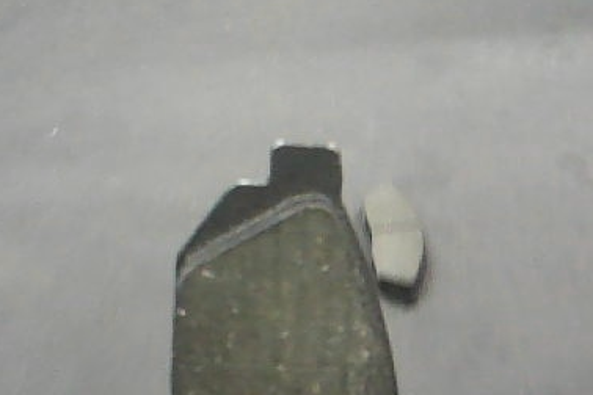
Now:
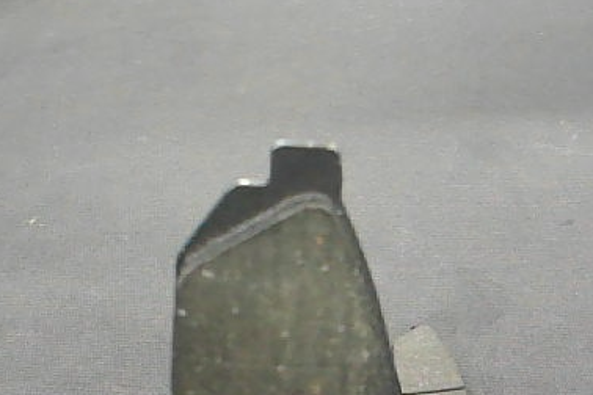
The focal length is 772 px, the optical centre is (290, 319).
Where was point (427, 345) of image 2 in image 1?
[389, 197]
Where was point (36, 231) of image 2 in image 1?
[59, 138]
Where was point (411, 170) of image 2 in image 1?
[375, 81]
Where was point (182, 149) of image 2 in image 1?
[179, 74]
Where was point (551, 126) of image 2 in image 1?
[491, 44]
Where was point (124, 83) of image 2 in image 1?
[124, 26]
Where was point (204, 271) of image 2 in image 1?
moved
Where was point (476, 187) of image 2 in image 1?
[429, 91]
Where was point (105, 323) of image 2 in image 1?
[126, 201]
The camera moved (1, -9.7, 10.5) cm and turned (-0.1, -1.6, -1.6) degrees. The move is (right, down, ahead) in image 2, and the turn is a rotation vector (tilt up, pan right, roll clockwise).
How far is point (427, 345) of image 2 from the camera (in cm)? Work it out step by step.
In image 1: (389, 197)
Lens distortion: small
Without the rotation = (389, 197) rotated by (0.1, 1.6, 1.6) degrees = (414, 198)
Shift in y = 198 − 345 = -147 px
Pixels from centre = 198 − 319 = -121 px
Depth = (focal length × move down − pixels from centre × move ahead) / shift = (772 × (-9.7) − (-121) × 10.5) / (-147) = (-7488.4 − (-1270.5)) / (-147) = -6217.9 / (-147) = 42.3 cm
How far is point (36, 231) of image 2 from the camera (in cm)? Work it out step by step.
In image 1: (59, 138)
Lens distortion: small
Without the rotation = (59, 138) rotated by (0.1, 1.6, 1.6) degrees = (87, 132)
Shift in y = 132 − 231 = -99 px
Pixels from centre = 132 − 319 = -187 px
Depth = (focal length × move down − pixels from centre × move ahead) / shift = (772 × (-9.7) − (-187) × 10.5) / (-99) = (-7488.4 − (-1963.5)) / (-99) = -5524.9 / (-99) = 55.8 cm
